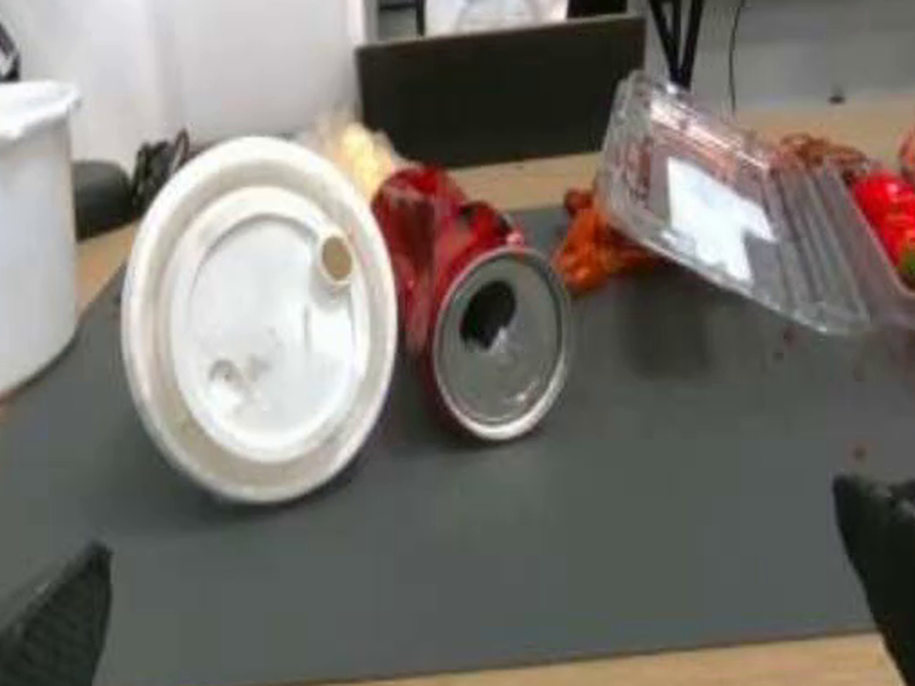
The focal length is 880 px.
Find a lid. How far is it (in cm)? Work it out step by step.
Position in the image: (260, 279)
Opposite edges: (123, 320), (395, 320)
Apparent size = 395 − 123 = 272 px
Actual size ≈ 8.6 cm
Depth = focal length × actual size / apparent size = 880 × 8.6 / 272 = 27.8 cm
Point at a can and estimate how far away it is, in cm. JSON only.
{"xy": [487, 330], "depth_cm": 31.3}
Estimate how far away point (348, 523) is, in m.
0.28
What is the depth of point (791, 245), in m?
0.38
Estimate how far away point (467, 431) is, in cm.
31.2
